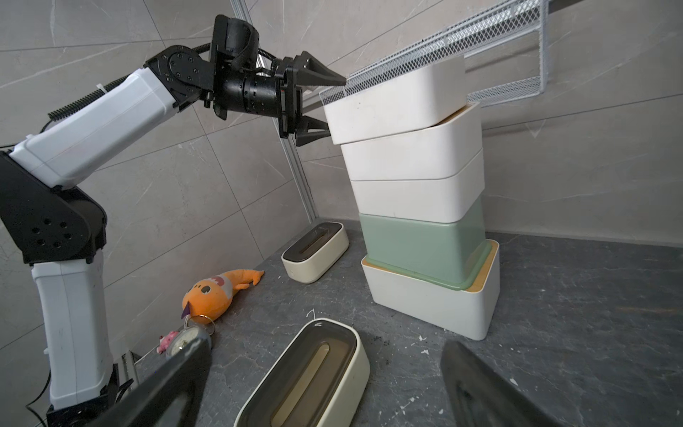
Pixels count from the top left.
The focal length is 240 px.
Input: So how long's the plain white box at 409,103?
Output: 18.7 cm
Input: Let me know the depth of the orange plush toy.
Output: 58.8 cm
